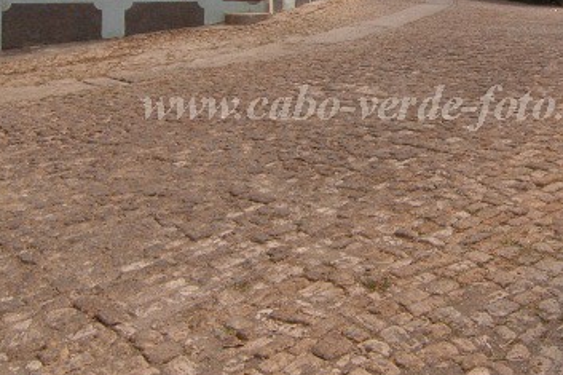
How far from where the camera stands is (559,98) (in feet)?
26.6

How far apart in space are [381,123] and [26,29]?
38.4 feet

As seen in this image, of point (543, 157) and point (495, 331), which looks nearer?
point (495, 331)

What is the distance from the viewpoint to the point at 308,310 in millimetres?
4222

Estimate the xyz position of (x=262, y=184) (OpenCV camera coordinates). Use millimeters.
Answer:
(-138, -32, 6403)

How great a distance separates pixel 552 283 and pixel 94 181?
13.6 ft

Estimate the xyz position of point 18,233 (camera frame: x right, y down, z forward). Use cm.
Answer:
(-182, 31, 600)

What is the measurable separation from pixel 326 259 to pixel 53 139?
462 cm

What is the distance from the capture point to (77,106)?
33.4 feet

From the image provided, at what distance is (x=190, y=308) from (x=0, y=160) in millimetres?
4263

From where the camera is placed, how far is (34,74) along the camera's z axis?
14264mm

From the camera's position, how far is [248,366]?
3.79 metres

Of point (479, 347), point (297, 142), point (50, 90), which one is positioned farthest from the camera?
point (50, 90)

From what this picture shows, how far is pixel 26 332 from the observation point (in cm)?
451

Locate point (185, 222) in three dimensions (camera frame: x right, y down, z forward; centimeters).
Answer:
(-65, 23, 575)

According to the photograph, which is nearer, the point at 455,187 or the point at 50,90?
the point at 455,187

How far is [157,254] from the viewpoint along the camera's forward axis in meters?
5.26

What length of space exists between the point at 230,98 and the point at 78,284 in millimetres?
4931

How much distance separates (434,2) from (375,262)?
20729 mm

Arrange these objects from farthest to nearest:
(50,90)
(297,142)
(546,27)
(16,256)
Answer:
(546,27), (50,90), (297,142), (16,256)

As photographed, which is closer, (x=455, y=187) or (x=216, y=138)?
(x=455, y=187)

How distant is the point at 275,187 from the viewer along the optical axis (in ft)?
20.6

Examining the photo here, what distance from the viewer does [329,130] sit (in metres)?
7.82
